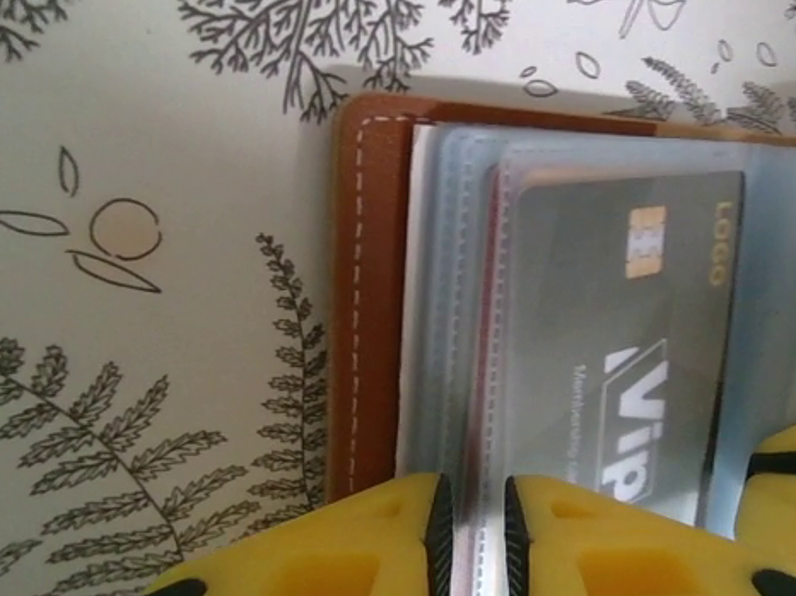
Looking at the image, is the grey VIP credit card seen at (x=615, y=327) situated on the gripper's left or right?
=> right
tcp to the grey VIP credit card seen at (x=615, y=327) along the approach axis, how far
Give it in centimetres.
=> 2
